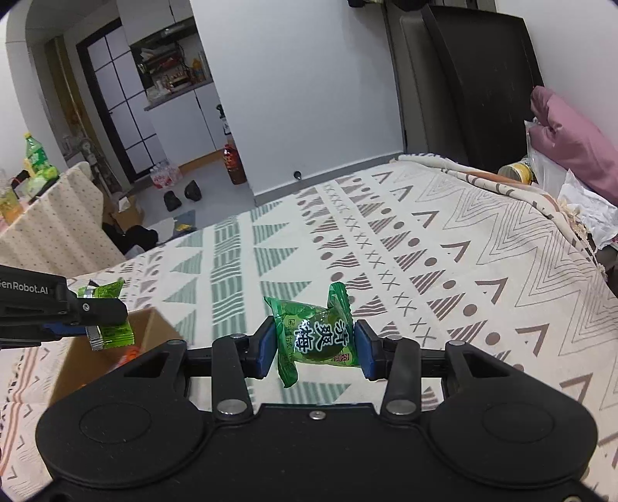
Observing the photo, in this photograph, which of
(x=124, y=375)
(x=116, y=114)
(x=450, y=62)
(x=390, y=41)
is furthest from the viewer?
(x=116, y=114)

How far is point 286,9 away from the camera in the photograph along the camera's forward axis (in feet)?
3.240

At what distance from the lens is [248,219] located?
569 millimetres

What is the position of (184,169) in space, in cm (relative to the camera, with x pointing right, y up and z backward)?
(-125.5, 79.9, -244.1)

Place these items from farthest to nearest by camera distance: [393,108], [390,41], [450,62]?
[393,108] > [390,41] > [450,62]

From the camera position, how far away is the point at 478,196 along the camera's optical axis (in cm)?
39.3

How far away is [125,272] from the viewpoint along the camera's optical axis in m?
0.550

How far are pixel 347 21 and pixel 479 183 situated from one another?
4.017 ft

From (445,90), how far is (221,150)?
232.4 cm

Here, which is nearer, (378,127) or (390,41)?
(390,41)

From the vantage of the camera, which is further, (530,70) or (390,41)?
(390,41)

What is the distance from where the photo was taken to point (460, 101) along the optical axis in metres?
0.500

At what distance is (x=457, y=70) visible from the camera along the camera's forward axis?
0.451 meters

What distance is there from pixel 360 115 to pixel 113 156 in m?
2.803

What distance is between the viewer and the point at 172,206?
1.853 m

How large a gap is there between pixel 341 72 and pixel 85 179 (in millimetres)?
1254

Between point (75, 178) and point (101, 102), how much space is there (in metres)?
2.497

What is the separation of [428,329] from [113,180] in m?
3.421

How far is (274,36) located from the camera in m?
1.070

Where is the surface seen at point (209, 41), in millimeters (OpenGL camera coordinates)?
(-505, 994, -1004)

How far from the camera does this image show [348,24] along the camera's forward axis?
1091 mm

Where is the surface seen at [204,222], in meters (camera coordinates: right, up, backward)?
(-0.663, 0.184, -1.607)
